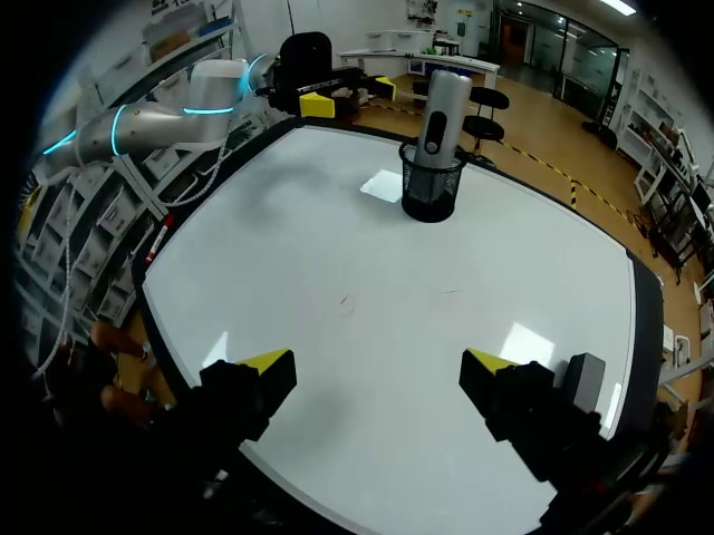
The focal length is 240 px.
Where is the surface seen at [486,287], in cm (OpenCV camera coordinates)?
(14.2, 2.4, 27.0)

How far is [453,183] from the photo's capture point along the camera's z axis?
0.904 ft

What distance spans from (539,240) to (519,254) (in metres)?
0.056

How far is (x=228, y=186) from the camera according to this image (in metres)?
0.440

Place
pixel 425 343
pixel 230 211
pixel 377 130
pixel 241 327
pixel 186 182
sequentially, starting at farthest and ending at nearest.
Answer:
pixel 186 182 → pixel 377 130 → pixel 230 211 → pixel 241 327 → pixel 425 343

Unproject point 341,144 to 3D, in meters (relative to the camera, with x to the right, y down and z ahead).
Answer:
(-0.070, -0.274, 0.468)

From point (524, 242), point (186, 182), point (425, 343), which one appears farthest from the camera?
point (186, 182)

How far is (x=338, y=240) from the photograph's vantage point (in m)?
0.327

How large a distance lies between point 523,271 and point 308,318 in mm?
289

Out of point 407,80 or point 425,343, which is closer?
point 425,343

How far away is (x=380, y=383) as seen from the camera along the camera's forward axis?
22.6 cm

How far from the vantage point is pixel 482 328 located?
24.4cm

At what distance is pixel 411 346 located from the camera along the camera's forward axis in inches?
9.62

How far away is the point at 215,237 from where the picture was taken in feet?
1.181

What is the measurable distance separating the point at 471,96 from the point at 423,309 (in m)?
1.778

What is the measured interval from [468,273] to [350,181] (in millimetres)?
253

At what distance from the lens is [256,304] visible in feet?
0.937

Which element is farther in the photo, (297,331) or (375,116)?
(375,116)

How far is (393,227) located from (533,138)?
8.917 ft

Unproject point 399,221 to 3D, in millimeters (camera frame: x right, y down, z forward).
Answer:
(39, -67, 336)

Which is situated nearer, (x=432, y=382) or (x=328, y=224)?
(x=432, y=382)

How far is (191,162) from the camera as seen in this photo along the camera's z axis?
1.249 metres

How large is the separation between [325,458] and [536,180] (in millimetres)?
2118
